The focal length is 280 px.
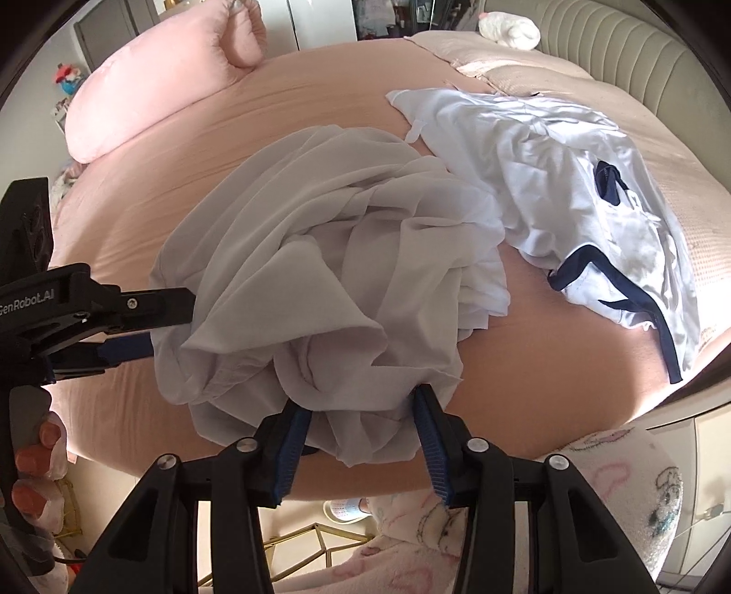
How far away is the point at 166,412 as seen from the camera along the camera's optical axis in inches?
6.65

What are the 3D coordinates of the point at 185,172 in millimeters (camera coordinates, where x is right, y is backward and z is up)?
(-283, -330, 228)

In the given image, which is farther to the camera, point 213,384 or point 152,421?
point 152,421

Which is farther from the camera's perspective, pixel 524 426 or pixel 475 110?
pixel 475 110

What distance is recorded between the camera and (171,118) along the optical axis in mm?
552

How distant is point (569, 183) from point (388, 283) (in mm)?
173

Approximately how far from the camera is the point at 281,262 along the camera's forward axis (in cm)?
10.0

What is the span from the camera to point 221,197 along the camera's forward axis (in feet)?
0.446

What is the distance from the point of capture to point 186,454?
154 mm

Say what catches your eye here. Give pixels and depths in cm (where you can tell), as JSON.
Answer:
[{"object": "crumpled white garment", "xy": [329, 255]}, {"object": "pink bed", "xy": [548, 357], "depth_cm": 16.1}, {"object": "big pink pillow", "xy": [151, 82]}]

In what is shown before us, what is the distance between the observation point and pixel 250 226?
119 mm

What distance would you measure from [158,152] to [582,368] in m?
0.781

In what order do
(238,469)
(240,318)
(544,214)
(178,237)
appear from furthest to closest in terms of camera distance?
(544,214) > (178,237) > (240,318) > (238,469)

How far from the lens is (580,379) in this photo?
151 millimetres

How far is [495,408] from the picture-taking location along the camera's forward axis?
15.3cm

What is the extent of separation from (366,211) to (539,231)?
0.126 meters

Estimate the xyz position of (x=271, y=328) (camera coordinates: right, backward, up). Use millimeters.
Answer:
(-35, -99, -4)

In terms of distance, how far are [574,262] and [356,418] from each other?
0.153 meters
